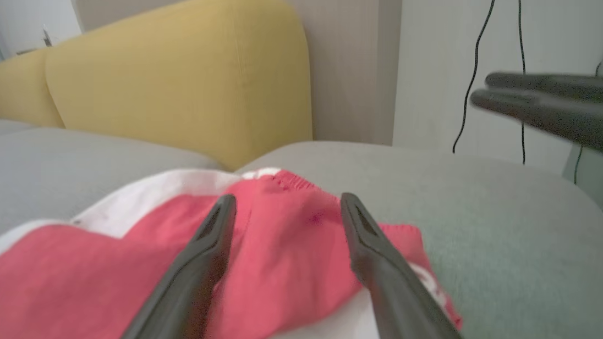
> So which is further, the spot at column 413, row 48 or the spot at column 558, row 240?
The spot at column 413, row 48
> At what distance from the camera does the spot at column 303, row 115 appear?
Approx. 764 millimeters
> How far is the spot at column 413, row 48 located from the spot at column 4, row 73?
Approx. 1988 millimeters
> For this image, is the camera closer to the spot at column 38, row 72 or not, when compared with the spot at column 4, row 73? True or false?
True
